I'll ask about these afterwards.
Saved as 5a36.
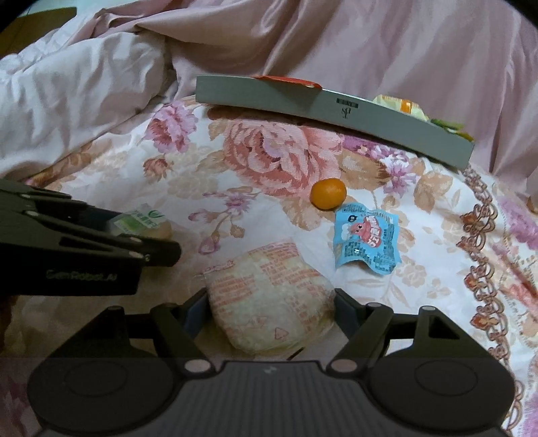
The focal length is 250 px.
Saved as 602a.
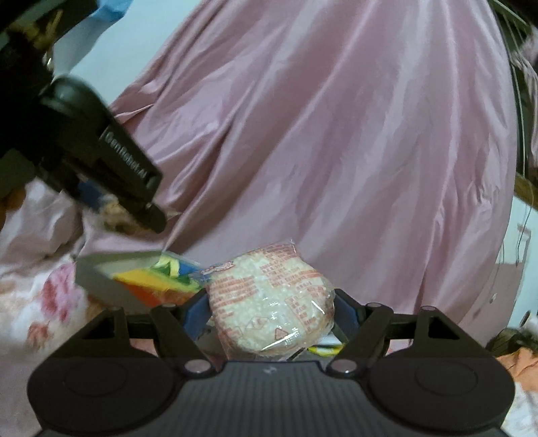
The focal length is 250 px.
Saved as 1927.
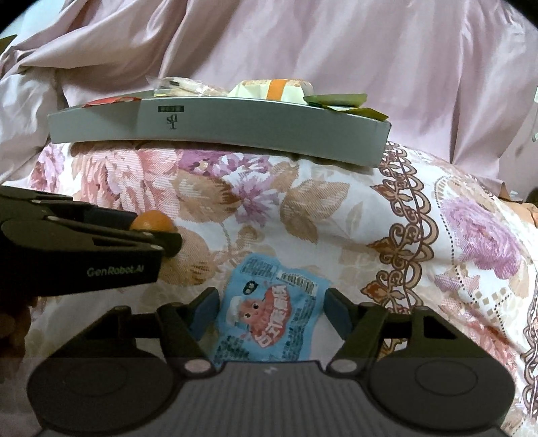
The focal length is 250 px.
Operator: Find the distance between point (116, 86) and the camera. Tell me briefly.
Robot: The range from the camera to point (116, 86) is 33.4 centimeters.
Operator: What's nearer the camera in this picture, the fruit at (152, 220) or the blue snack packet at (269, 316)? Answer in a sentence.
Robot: In the comparison between the fruit at (152, 220) and the blue snack packet at (269, 316), the closer to the camera is the blue snack packet.
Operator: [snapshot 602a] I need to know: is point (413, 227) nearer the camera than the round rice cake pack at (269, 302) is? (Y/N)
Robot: N.
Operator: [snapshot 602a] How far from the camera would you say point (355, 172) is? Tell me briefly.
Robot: The camera depth at point (355, 172) is 49.0 centimeters.
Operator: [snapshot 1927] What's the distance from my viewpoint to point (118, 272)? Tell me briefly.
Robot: The camera is separated from point (118, 272) by 9.5 centimeters.
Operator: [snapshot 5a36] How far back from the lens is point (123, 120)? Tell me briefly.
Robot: From the lens, point (123, 120) is about 33.2 centimeters away.
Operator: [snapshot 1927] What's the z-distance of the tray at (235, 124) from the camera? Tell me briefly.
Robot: The tray at (235, 124) is at a depth of 16.8 centimeters.
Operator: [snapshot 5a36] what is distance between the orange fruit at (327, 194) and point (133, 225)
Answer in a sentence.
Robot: The segment joining the orange fruit at (327, 194) and point (133, 225) has a length of 17.5 centimeters.
